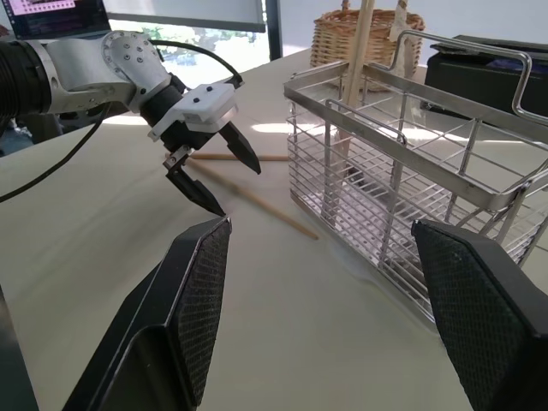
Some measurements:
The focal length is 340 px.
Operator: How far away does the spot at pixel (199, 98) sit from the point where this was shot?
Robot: I'd say 12.0 in.
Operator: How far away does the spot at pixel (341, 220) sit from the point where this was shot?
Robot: I'd say 13.3 in.
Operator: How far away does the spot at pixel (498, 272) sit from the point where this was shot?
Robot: I'd say 2.6 in.
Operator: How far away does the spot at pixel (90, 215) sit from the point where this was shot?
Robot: I'd say 15.5 in.
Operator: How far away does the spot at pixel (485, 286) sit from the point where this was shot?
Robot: I'd say 2.6 in.
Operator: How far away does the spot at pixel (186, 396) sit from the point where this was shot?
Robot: I'd say 2.6 in.
